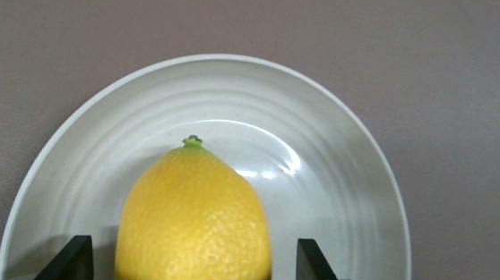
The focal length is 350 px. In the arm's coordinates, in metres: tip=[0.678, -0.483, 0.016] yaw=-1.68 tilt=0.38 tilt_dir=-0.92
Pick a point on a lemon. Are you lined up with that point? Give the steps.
Lemon: at (193, 245)
Where the gripper would land: (195, 254)
Offset right in the picture: about -0.011 m
Offset up in the picture: about 0.013 m
Picture right, in the arm's axes = (cos(yaw), sin(yaw)) = (cos(-1.68), sin(-1.68)) = (-0.109, -0.994)
Picture up, in the arm's axes = (-sin(yaw), cos(yaw)) = (0.994, -0.109)
Move = offset right * picture right + offset up * picture up = -0.011 * (-0.109, -0.994) + 0.013 * (0.994, -0.109) = (0.014, 0.010) m
New position = tip + move = (0.678, -0.483) + (0.014, 0.010) = (0.692, -0.473) m
Distance to move = sqrt(0.014^2 + 0.010^2) = 0.017 m
Lined up (within 0.02 m)? 0.017 < 0.02, so yes
